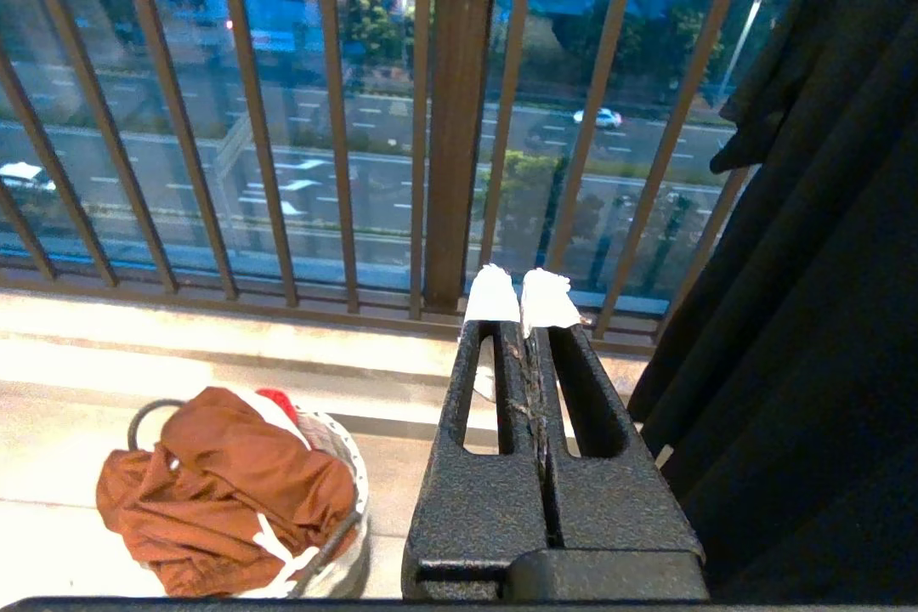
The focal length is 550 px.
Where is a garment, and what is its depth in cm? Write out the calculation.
Pixel: (231, 476)
Edge pixels: (170, 417), (280, 570)
Size in the image = sqrt((280 - 170)^2 + (570 - 417)^2) = 188 px
True size: about 28.2 cm
Distance from the camera = focal length * true size / size in the image = 550 * 28.2 / 188 = 82.5 cm
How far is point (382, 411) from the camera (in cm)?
128.1
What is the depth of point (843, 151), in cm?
37.0
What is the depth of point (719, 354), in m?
0.515
